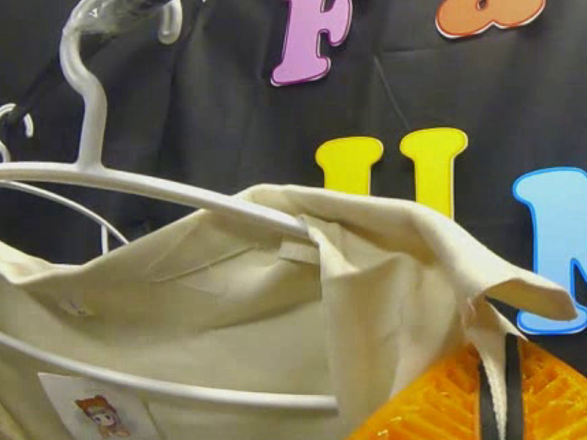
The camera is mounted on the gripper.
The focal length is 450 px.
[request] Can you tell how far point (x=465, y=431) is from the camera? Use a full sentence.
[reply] From the viewpoint of this photo, point (x=465, y=431) is 0.095 metres away.
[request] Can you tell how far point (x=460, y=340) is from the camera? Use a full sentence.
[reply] From the viewpoint of this photo, point (x=460, y=340) is 0.139 metres away.
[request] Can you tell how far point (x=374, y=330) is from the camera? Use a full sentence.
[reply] From the viewpoint of this photo, point (x=374, y=330) is 0.166 metres away.
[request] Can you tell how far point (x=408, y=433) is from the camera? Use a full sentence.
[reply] From the viewpoint of this photo, point (x=408, y=433) is 0.099 metres away.
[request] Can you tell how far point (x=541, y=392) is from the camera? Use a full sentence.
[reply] From the viewpoint of this photo, point (x=541, y=392) is 0.101 metres away.
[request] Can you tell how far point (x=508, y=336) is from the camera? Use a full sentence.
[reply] From the viewpoint of this photo, point (x=508, y=336) is 0.126 metres away.
